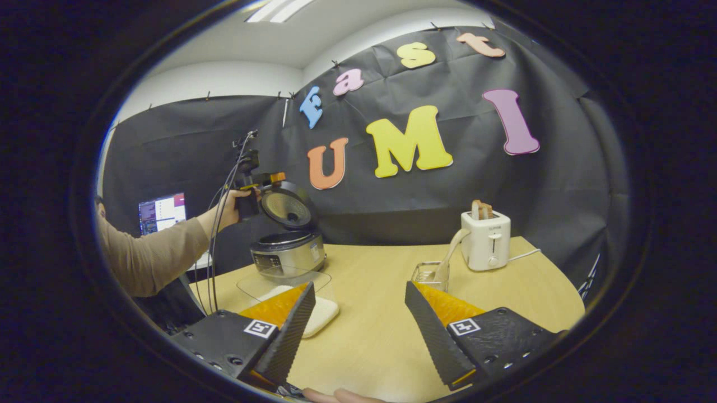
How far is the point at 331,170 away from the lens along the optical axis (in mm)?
986

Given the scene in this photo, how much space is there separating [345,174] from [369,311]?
2.465 ft

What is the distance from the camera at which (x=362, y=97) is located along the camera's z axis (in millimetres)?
786

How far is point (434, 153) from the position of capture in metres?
0.661

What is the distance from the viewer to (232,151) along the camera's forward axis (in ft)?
3.471

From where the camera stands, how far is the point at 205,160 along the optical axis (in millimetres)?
991

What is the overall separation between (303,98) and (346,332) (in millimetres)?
1473

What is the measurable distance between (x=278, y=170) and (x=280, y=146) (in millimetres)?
202

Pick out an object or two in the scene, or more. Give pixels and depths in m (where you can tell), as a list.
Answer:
- rice cooker (288,253): 0.534 m
- white toaster (486,240): 0.405 m
- clear chopstick holder (427,274)
- wooden table (369,347): 0.249 m
- lit laptop screen (162,212)
- wooden spoon (448,254)

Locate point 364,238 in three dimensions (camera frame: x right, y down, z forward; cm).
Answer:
(4.0, 11.5, 93.0)

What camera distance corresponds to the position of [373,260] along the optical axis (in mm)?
702

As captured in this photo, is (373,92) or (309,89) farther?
(309,89)

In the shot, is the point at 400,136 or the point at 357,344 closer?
the point at 357,344

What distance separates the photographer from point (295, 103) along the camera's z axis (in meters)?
1.077

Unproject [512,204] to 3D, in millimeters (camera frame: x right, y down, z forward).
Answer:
(609, -64, 531)

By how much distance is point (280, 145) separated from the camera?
46.28 inches

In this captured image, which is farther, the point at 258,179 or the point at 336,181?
the point at 336,181

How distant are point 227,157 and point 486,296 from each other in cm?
163.6
